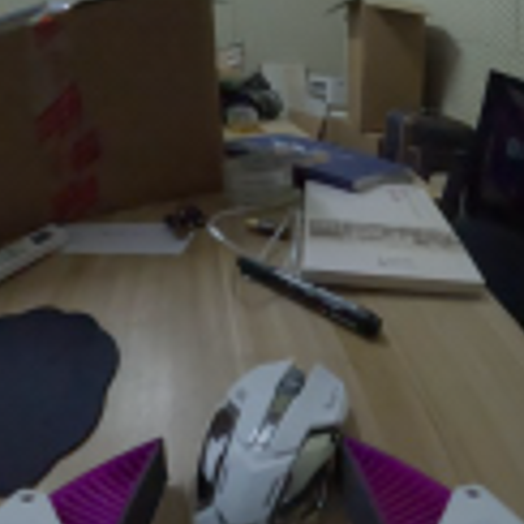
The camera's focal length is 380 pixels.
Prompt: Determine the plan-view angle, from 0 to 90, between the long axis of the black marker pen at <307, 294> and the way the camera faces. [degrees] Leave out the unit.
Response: 46

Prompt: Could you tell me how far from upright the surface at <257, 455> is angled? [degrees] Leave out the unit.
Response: 79

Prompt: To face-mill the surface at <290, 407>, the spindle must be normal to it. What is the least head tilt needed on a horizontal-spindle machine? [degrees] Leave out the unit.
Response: 76

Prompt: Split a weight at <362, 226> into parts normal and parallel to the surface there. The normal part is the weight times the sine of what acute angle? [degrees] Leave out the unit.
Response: 89

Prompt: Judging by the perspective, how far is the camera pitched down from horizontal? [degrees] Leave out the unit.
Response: 32

